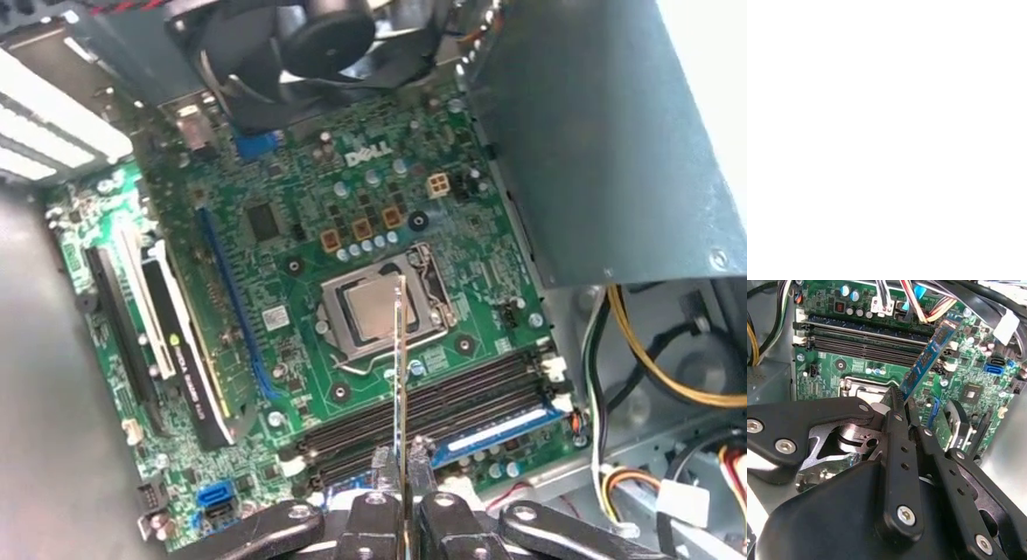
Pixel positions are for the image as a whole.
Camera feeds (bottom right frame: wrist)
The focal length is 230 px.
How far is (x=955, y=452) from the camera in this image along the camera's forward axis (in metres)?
0.124

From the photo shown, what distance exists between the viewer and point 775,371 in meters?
0.234

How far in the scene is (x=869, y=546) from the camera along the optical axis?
61 mm

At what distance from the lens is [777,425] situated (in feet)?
0.258

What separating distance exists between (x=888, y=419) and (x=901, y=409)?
24 mm

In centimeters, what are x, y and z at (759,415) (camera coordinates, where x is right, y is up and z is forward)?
(-4.4, 0.2, 7.9)

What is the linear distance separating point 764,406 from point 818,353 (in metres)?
0.173

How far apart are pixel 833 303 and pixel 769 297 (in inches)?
2.68

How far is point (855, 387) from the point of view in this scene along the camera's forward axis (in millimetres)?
255

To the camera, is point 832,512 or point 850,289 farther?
point 850,289

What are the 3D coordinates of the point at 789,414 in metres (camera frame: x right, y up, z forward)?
(-0.037, 0.002, 0.087)

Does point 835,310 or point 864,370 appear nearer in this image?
point 835,310

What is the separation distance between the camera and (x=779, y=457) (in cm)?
6.8

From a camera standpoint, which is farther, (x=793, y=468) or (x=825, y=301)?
(x=825, y=301)

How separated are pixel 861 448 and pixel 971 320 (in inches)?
6.90

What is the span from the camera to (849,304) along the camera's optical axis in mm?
211

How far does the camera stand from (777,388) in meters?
0.234
